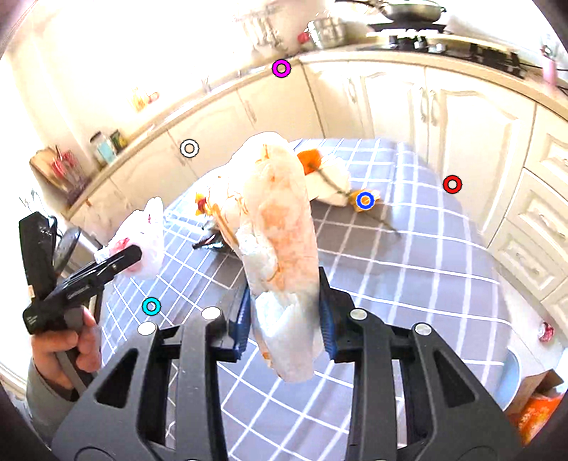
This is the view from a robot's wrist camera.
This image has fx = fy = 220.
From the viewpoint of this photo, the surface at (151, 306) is 25.0cm away.
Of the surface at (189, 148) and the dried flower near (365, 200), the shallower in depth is the dried flower near (365, 200).
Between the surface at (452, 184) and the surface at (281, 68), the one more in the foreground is the surface at (452, 184).
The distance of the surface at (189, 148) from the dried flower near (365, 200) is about 110.9cm.
